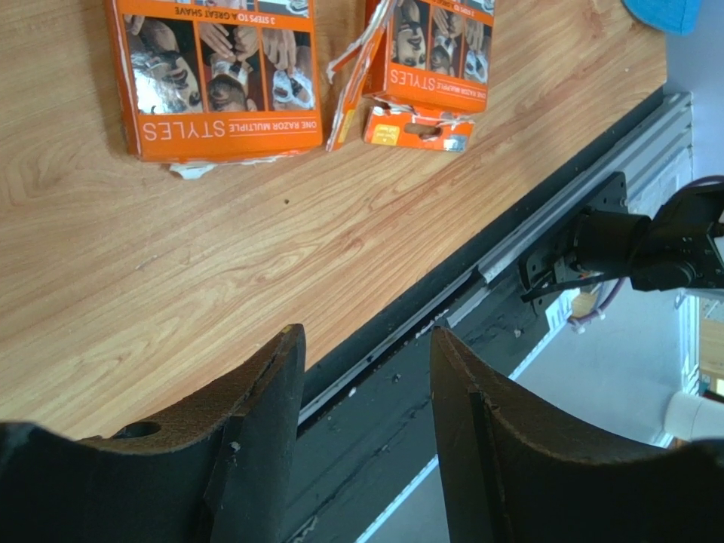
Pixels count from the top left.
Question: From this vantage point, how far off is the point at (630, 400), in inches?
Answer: 27.8

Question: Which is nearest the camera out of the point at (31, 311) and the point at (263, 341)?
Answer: point at (31, 311)

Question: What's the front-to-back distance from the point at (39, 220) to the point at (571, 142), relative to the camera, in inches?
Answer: 10.3

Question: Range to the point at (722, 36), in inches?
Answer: 22.9

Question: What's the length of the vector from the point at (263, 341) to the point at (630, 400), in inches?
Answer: 24.6

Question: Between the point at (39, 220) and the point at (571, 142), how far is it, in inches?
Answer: 17.9

